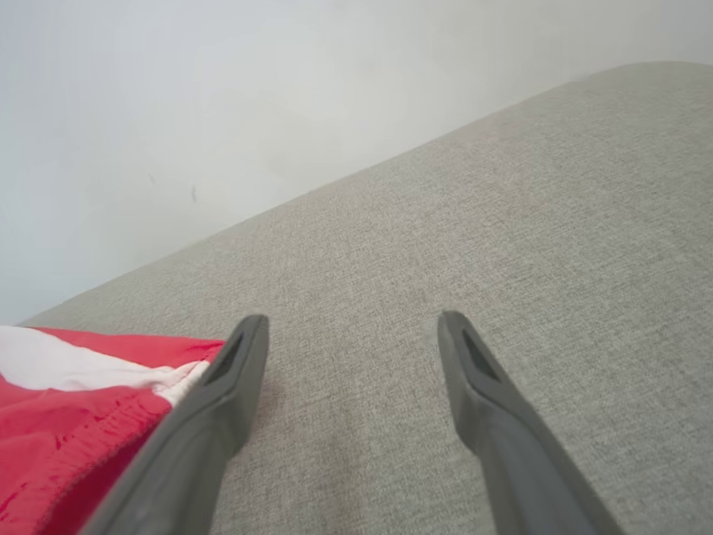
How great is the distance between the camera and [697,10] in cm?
52.0

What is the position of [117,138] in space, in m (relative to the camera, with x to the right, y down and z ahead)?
(-0.276, -0.149, 0.516)

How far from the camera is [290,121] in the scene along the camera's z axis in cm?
53.1

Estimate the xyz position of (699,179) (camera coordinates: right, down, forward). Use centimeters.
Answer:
(16.2, -4.2, 19.7)

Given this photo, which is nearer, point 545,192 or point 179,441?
point 179,441

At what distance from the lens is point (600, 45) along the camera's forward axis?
52.9cm

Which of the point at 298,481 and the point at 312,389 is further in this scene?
the point at 312,389

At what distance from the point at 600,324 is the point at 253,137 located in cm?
47.2

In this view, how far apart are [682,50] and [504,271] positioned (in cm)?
56.5

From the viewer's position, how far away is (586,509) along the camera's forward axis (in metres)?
0.056

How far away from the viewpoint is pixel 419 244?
23.1 cm

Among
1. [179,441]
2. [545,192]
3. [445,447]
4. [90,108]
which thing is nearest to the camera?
[179,441]

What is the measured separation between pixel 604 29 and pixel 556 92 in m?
0.214

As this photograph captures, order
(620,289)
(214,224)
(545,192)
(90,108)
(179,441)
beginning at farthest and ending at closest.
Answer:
1. (214,224)
2. (90,108)
3. (545,192)
4. (620,289)
5. (179,441)

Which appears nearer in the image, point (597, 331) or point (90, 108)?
point (597, 331)

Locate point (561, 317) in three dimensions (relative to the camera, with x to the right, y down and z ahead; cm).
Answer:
(7.8, 1.9, 15.8)

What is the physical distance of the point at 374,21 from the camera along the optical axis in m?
0.494

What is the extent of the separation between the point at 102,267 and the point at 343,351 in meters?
0.522

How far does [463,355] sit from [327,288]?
140 mm

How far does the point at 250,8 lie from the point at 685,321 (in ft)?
1.626

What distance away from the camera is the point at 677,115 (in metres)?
0.260

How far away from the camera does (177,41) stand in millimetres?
481

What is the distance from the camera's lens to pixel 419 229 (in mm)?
244
